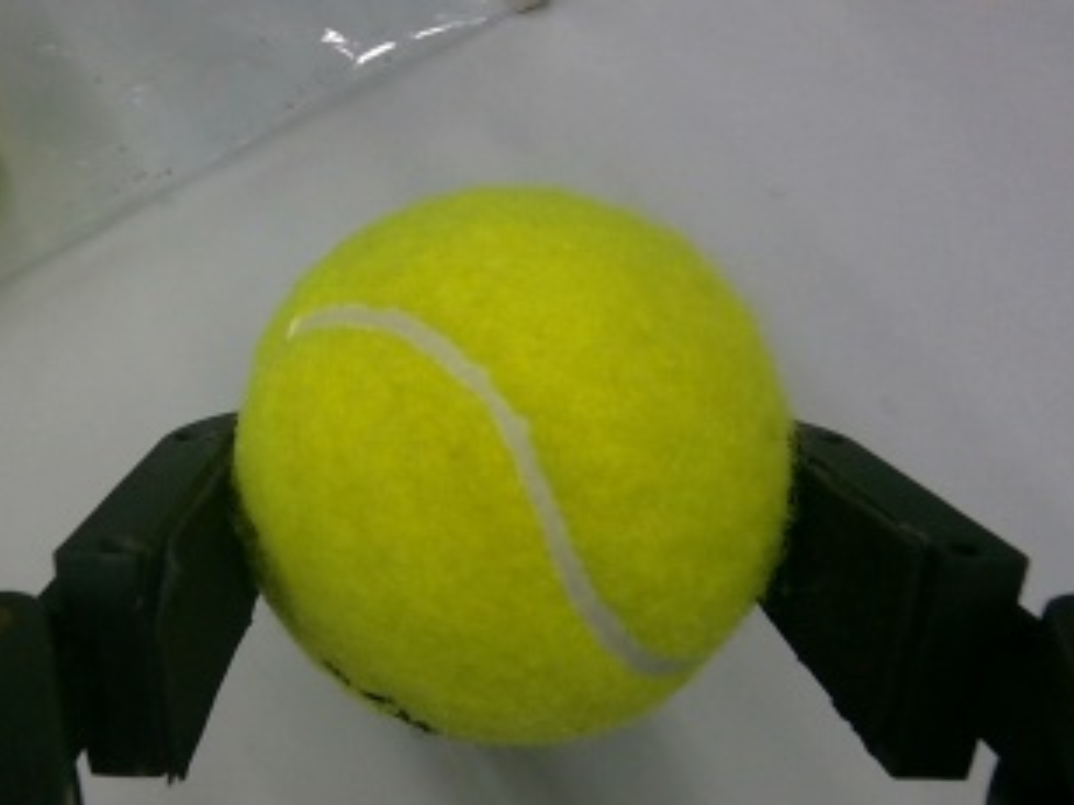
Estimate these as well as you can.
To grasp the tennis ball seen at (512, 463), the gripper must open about 6 cm.
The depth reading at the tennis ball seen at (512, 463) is 7 cm.
